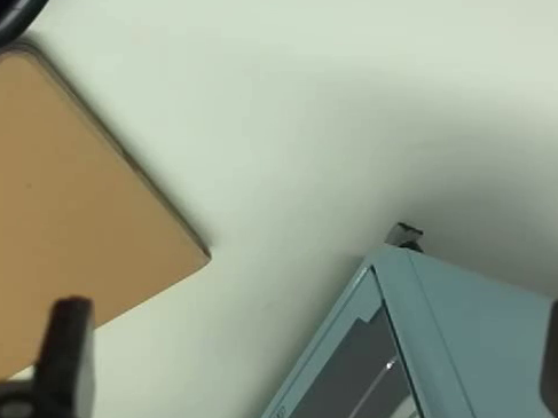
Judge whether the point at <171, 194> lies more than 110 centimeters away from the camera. nope
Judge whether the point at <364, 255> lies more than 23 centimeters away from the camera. yep
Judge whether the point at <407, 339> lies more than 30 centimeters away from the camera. yep
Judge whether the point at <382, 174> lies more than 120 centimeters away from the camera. nope
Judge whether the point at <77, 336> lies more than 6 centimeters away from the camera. yep
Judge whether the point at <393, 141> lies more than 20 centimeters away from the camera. yep
